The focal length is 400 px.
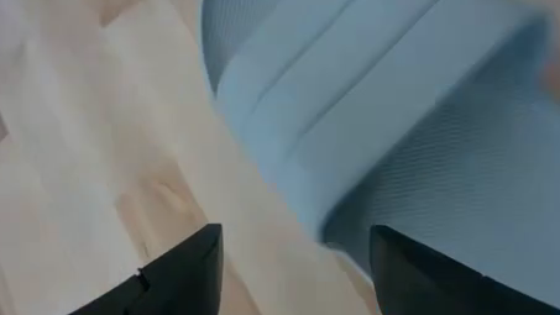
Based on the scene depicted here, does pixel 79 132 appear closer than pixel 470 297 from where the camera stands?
No

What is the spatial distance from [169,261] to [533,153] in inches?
5.61

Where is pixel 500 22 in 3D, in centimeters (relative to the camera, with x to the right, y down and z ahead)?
(7.3, -4.5, 13.8)

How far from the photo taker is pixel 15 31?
0.261 metres

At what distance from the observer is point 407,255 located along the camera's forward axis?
0.277 feet

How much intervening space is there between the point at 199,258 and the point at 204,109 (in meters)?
0.147

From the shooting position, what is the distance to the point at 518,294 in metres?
0.068

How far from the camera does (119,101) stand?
0.231 meters

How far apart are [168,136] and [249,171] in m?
0.051

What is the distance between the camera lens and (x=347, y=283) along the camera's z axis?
18.5 centimetres

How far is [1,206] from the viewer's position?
24.0 centimetres

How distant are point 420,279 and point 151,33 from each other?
210 millimetres

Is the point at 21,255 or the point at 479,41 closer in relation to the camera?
the point at 479,41

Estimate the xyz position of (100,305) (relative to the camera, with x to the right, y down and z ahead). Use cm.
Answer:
(-2.8, 2.3, 6.0)

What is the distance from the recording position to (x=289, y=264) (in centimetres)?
19.2

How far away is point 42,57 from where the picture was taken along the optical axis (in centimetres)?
25.1

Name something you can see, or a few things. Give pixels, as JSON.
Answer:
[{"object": "grey-green slide", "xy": [404, 131]}]

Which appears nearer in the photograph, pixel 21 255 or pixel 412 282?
pixel 412 282
